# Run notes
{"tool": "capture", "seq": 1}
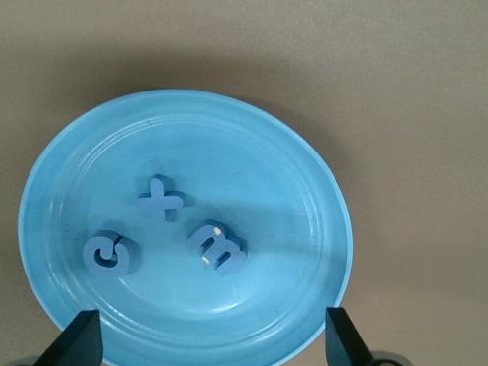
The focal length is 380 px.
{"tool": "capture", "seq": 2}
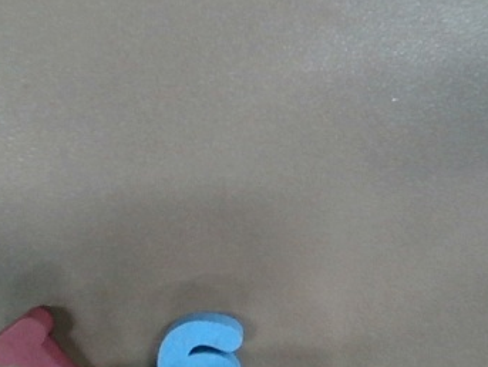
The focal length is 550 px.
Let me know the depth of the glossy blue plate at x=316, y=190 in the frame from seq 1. 22.1 centimeters
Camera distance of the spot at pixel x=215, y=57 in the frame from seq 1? 21.0 centimeters
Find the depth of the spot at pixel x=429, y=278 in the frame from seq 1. 25.5 centimeters
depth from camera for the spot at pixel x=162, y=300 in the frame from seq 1 25.8 centimeters
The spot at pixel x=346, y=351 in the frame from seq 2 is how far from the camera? 15.7 centimeters
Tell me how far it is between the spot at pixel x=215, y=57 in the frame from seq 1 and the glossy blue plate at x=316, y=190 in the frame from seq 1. 9.4 centimeters
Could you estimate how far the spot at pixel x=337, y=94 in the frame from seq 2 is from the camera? 15.1 centimeters
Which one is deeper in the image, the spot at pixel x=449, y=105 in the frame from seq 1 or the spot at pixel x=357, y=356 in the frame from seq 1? the spot at pixel x=449, y=105 in the frame from seq 1
